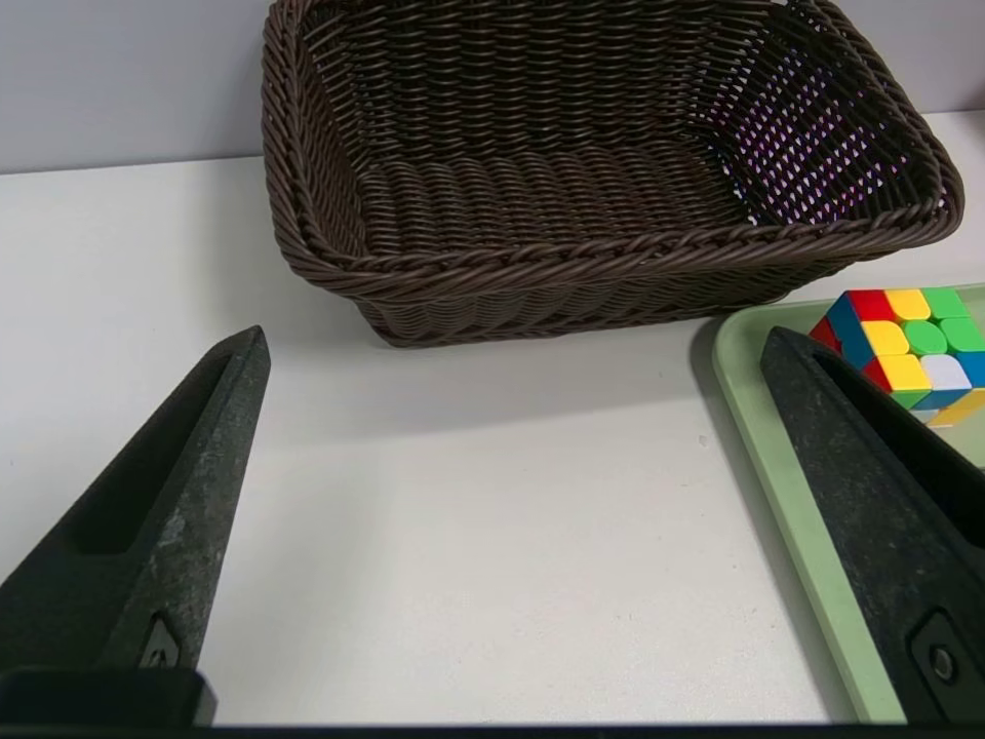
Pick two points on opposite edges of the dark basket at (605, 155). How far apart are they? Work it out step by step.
Real size ≈ 29.9 cm
Edge pixels: (266, 173), (958, 173)
Size in pixels = 958 - 266 = 692 px
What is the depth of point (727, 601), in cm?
28.4
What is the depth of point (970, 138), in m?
0.462
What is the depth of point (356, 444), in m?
0.318
